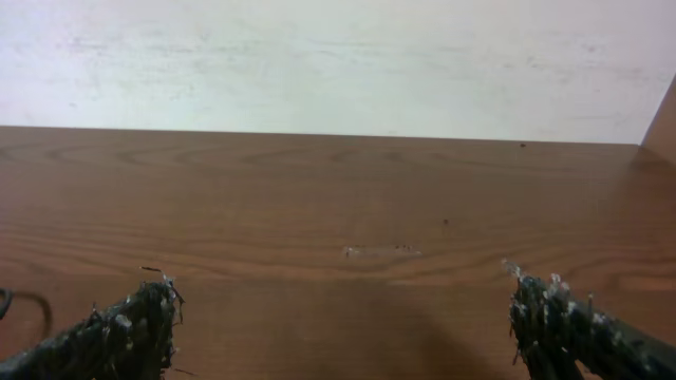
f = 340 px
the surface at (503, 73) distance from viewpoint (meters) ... 0.561
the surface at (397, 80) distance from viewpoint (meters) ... 0.570
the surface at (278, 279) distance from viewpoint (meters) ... 0.325
